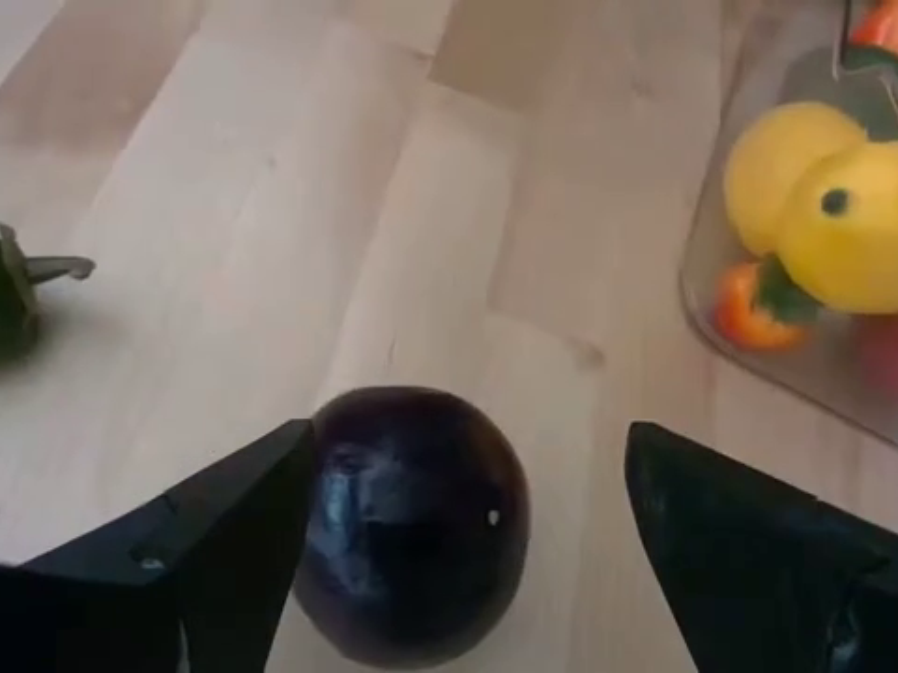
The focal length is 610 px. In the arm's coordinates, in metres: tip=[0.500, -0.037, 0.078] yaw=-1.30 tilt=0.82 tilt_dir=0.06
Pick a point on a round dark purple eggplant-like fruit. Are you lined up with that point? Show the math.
Round dark purple eggplant-like fruit: at (414, 515)
Where the gripper would land, going straight down: (441, 481)
Gap right in the image ≈ -0.005 m
Gap up in the image ≈ -0.008 m
Image right, in the arm's axes = (cos(yaw), sin(yaw)) = (cos(-1.30), sin(-1.30)) = (0.267, -0.964)
Image up, in the arm's axes = (-sin(yaw), cos(yaw)) = (0.964, 0.267)
Move = gap right · image right + gap up · image up = -0.005 · (0.267, -0.964) + (-0.008) · (0.964, 0.267) = (-0.009, 0.003) m
Goal = tip + move = (0.500, -0.037) + (-0.009, 0.003) = (0.491, -0.034) m
Length of the move = √((-0.009)² + 0.003²) = 0.009 m
Lined up (within 0.02 m)? 0.009 < 0.02, so yes
